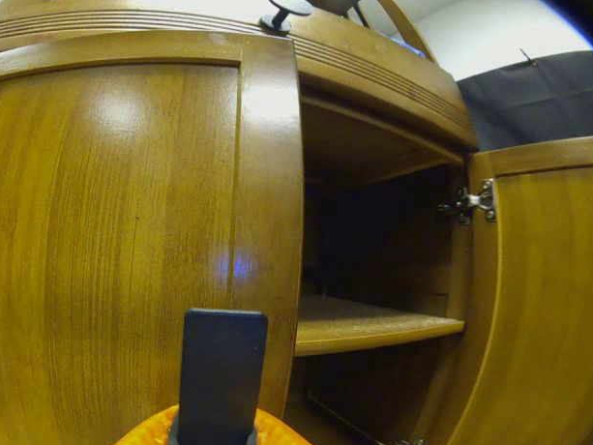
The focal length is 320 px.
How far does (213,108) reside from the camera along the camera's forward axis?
161 millimetres

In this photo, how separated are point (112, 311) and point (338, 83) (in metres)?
0.25

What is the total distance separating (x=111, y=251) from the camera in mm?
132

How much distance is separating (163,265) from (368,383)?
0.45 metres

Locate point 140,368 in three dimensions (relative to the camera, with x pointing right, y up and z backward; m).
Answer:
(-0.078, -0.087, -0.130)

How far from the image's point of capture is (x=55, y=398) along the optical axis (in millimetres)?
106

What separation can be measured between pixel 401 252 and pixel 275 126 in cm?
33.0

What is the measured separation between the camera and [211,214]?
15.4cm

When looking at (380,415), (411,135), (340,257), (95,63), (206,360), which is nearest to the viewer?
(206,360)

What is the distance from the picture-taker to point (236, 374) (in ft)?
0.32

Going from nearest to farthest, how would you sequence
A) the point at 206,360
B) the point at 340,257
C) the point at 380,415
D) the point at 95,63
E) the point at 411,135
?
the point at 206,360, the point at 95,63, the point at 411,135, the point at 380,415, the point at 340,257

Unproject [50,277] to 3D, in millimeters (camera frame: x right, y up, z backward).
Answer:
(-121, -29, -116)

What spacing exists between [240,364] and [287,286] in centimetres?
6.4

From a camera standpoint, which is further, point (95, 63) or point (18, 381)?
point (95, 63)

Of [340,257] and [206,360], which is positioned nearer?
[206,360]

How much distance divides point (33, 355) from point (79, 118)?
0.502 feet

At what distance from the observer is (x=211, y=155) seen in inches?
6.19

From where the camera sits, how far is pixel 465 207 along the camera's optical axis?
13.10 inches

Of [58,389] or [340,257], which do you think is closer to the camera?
[58,389]

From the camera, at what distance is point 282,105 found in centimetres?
16.9

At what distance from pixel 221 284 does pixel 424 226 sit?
0.33 m

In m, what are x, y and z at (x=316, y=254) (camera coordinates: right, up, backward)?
(0.041, -0.071, -0.604)

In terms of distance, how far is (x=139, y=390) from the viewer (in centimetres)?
12.8
